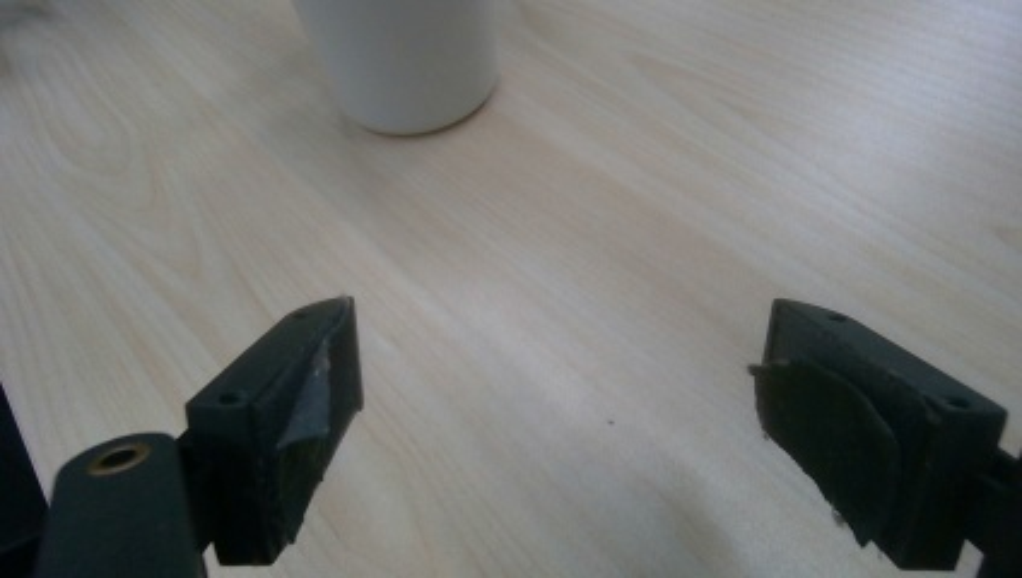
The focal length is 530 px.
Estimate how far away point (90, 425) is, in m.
0.152
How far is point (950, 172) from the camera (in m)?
0.174
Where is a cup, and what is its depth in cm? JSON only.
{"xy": [406, 51], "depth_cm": 17.8}
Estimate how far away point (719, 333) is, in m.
0.149
